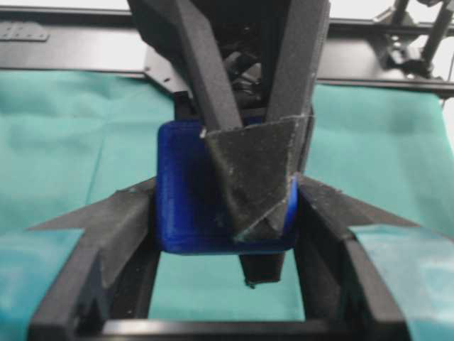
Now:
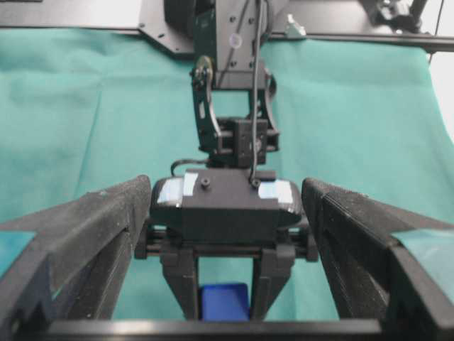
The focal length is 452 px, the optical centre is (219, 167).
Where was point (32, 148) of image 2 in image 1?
[31, 198]
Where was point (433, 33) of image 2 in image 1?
[445, 79]
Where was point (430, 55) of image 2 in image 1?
[443, 101]
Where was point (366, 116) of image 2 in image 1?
[378, 167]
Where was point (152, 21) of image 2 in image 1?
[157, 65]
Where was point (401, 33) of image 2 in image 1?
[412, 77]
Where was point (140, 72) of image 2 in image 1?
[144, 117]
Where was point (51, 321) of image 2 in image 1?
on the gripper
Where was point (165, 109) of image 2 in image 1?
hidden
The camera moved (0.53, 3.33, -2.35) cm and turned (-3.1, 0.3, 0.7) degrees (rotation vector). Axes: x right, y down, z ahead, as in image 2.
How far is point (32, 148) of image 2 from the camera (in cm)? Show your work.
Match in image 1: (31, 198)
Lens distortion: small
Corrected for the turn = (31, 198) rotated by (3.1, -0.3, -0.7) degrees = (29, 176)
Shift in y = 176 - 148 = 28 px
Pixels from centre = 176 - 167 = 9 px
Depth = (focal length · move down - pixels from centre · move ahead) / shift = (452 · 3.33 - 9 · (-2.35)) / 28 = (1505.16 - (-21.15)) / 28 = 1526.31 / 28 = 54.5 cm
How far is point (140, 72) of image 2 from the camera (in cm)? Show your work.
Match in image 1: (144, 117)
Lens distortion: small
Corrected for the turn = (144, 117) rotated by (3.1, -0.3, -0.7) degrees = (140, 93)
Shift in y = 93 - 72 = 21 px
Pixels from centre = 93 - 167 = -74 px
Depth = (focal length · move down - pixels from centre · move ahead) / shift = (452 · 3.33 - (-74) · (-2.35)) / 21 = (1505.16 - 173.9) / 21 = 1331.26 / 21 = 63.4 cm
